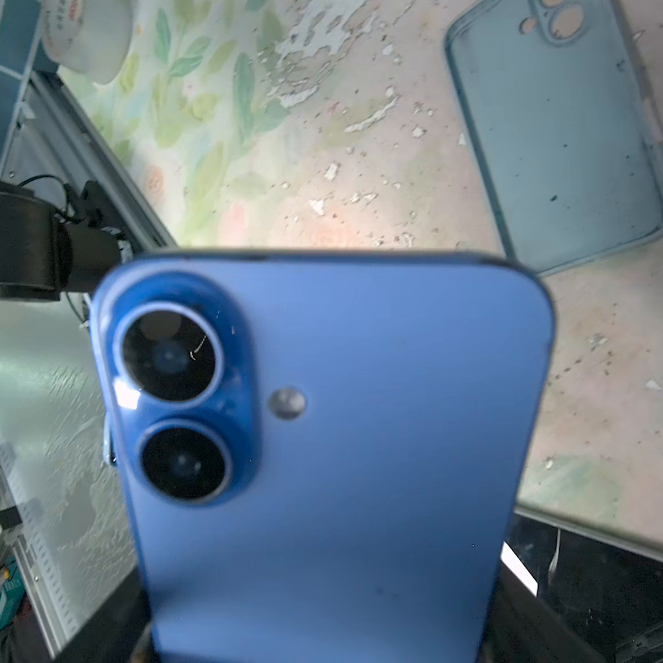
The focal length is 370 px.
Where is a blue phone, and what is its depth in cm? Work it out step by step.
Location: (321, 390)
Endpoints: (116, 457), (524, 457)
Size in the image = 524 − 116 = 408 px
True size ≈ 6.7 cm
Depth = focal length × true size / size in the image = 370 × 6.7 / 408 = 6.1 cm
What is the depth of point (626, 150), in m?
0.189
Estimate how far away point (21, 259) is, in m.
0.280
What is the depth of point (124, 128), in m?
0.400
